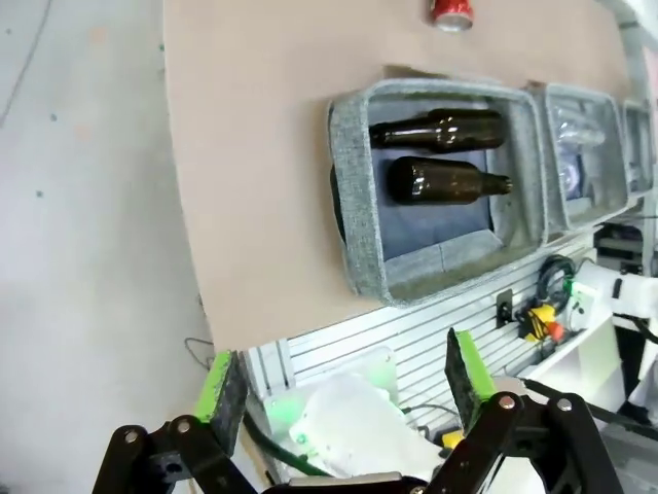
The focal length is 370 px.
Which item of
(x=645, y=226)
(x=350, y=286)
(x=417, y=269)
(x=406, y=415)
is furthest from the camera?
(x=645, y=226)

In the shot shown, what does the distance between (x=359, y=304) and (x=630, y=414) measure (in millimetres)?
2696

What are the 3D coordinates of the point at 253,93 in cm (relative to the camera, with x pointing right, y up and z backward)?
(-7.5, 15.8, -34.2)

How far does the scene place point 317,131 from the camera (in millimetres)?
378

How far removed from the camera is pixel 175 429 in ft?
0.306

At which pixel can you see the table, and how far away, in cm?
(258, 154), 35.5 cm

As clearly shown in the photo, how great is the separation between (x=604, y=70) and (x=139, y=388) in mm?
1713

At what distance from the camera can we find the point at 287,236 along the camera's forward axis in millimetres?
382

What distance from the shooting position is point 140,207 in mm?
1076

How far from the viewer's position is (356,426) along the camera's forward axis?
0.501 m

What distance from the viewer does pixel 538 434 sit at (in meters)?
0.085

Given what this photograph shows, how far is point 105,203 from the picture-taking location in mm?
1023

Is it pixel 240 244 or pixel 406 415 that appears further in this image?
pixel 406 415

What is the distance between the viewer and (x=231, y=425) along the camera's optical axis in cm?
11.5

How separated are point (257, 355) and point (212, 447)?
45.5 cm

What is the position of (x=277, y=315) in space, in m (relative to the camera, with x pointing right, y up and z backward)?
(-0.056, -0.067, -0.390)

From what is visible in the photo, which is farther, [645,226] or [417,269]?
[645,226]

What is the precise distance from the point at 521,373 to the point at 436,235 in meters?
0.623
